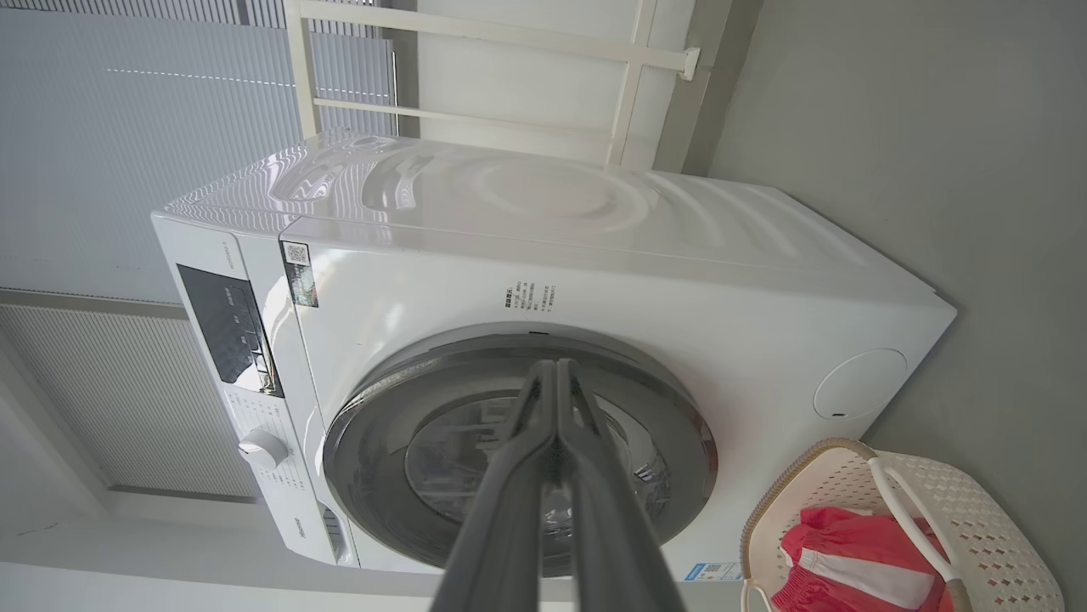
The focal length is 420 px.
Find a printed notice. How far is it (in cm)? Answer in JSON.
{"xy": [530, 296], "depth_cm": 39.7}
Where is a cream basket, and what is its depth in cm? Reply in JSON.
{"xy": [847, 474], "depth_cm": 46.6}
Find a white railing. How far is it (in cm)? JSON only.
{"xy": [635, 53], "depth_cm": 103.4}
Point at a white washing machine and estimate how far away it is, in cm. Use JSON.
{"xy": [397, 266], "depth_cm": 38.3}
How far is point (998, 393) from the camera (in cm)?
38.3
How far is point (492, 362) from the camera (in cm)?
40.3
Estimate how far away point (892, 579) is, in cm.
37.9
